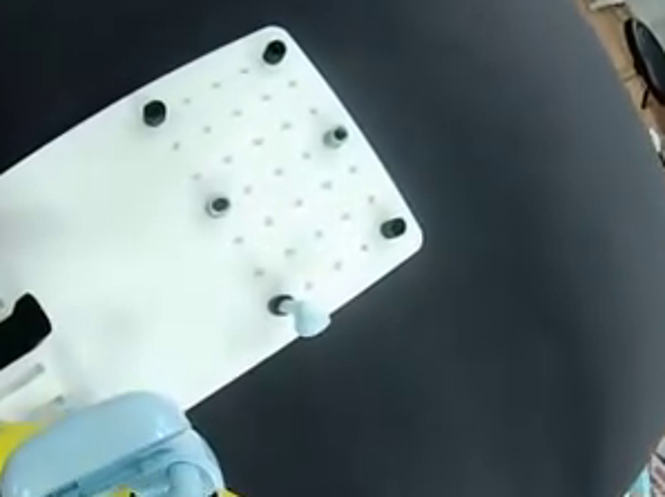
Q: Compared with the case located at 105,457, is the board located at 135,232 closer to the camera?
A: no
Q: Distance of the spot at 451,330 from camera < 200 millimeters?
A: no
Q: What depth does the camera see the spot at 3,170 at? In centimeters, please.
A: I'd say 20.4 centimeters.
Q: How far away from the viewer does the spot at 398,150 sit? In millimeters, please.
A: I'd say 292 millimeters.
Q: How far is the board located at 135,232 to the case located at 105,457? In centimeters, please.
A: 15.6 centimeters
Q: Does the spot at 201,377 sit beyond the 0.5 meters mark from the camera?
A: no
